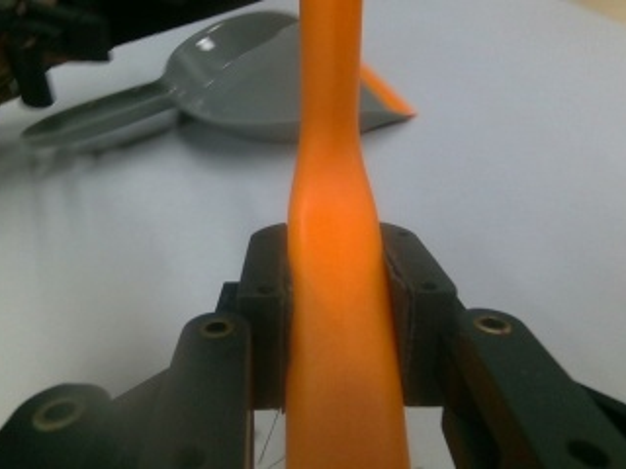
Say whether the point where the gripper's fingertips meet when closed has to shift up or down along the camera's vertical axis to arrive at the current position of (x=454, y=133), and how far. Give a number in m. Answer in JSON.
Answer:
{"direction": "up", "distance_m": 0.072}

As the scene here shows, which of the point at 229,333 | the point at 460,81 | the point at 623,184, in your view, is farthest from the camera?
the point at 460,81

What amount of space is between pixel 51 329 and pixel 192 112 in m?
0.156

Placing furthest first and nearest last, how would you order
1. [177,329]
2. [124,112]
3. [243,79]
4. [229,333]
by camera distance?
[243,79] → [124,112] → [177,329] → [229,333]

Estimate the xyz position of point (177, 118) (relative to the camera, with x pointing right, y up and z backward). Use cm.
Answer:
(-10.9, 9.3, -33.3)

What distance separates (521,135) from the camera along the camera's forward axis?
0.272 metres

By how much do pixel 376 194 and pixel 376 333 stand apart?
187 mm

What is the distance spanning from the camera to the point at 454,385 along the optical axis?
2.72 inches

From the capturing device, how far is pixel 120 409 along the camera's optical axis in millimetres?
60

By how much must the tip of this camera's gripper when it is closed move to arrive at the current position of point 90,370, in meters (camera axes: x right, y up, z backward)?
(-0.113, -0.061, -0.092)

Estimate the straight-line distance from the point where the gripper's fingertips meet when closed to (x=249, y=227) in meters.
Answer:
0.146

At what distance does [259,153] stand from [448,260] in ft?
0.483

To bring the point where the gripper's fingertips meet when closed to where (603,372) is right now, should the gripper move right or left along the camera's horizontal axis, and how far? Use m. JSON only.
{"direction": "right", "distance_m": 0.114}

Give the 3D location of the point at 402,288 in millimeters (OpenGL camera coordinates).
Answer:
(16, -10, -76)

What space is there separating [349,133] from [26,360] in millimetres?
218

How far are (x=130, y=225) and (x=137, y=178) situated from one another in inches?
1.77

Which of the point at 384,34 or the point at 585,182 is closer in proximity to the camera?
the point at 585,182

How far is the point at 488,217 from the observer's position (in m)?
0.234

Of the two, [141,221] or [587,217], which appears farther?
[141,221]

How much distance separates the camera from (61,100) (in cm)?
38.1

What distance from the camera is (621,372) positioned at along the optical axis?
0.176 metres

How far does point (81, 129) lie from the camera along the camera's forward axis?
0.280m

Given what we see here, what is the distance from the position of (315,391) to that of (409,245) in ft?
0.123

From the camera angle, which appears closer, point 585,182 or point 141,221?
point 585,182

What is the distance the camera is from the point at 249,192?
10.68 inches

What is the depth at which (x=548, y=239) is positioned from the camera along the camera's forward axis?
0.726ft

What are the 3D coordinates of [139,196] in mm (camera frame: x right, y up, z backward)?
(-117, 26, -282)
